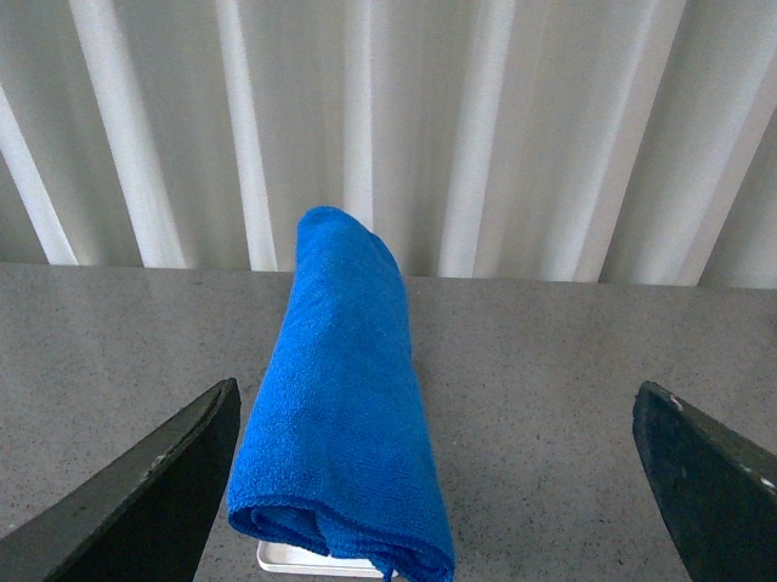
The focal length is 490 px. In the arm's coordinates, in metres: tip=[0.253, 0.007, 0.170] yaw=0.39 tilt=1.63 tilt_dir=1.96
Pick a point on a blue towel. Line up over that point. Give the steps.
Blue towel: at (335, 475)
Where the gripper would land: below the image
Gap right in the image ≈ -0.031 m
Gap up in the image ≈ 0.092 m
Image right, in the arm's axes = (cos(yaw), sin(yaw)) = (cos(0.39), sin(0.39)) = (0.925, 0.380)
Image up, in the arm's axes = (-sin(yaw), cos(yaw)) = (-0.380, 0.925)
Move = gap right * image right + gap up * image up = -0.031 * (0.925, 0.380) + 0.092 * (-0.380, 0.925) = (-0.064, 0.073) m
New position = tip + move = (0.253, 0.007) + (-0.064, 0.073) = (0.189, 0.080) m
Length of the move = sqrt((-0.064)^2 + 0.073^2) = 0.097 m
Already lined up (within 0.02 m)? 0.097 >= 0.02, so no
